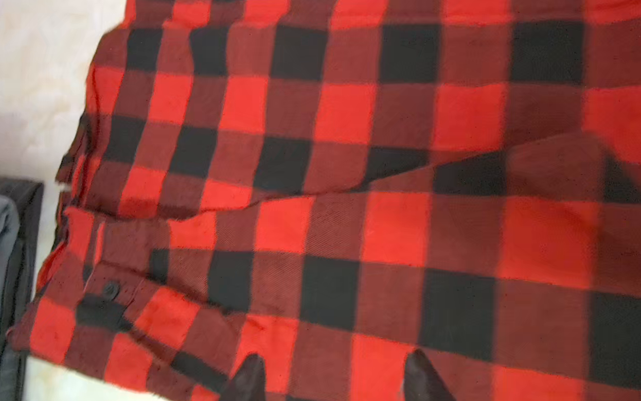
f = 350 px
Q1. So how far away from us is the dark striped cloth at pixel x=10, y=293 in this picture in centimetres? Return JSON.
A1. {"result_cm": 31.3}

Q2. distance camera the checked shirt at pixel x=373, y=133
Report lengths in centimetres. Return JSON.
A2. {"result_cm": 22.8}

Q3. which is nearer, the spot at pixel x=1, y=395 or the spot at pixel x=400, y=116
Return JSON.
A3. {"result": "spot at pixel x=400, y=116"}

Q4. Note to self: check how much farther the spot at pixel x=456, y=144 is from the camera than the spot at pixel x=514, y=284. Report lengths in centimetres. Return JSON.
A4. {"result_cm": 3.6}

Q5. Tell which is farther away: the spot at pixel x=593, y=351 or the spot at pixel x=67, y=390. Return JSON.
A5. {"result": "spot at pixel x=67, y=390"}

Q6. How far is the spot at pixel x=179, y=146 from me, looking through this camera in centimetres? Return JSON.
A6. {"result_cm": 28.2}

